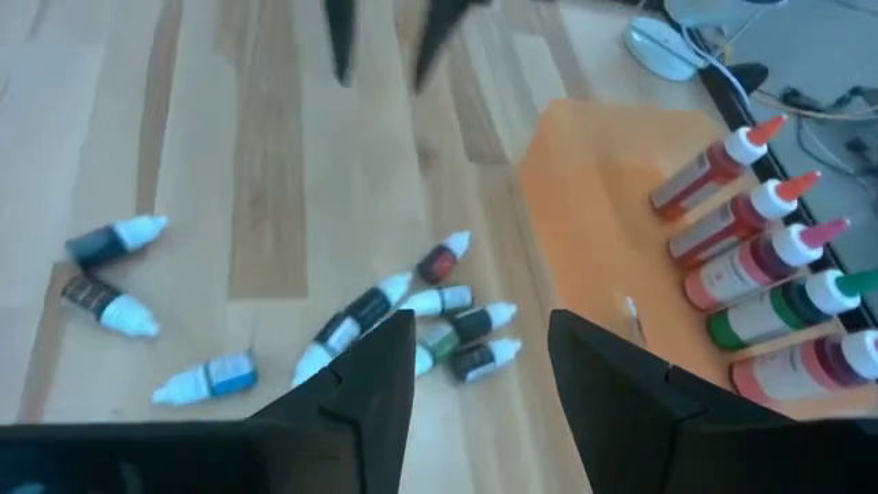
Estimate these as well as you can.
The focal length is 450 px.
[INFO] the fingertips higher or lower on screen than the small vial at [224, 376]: Higher
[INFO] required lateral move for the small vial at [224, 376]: Left
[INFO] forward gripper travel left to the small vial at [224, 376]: 0.09 metres
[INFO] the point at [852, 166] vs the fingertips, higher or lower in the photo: Higher
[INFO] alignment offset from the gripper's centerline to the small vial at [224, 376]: Left 0.12 metres, then down 0.08 metres
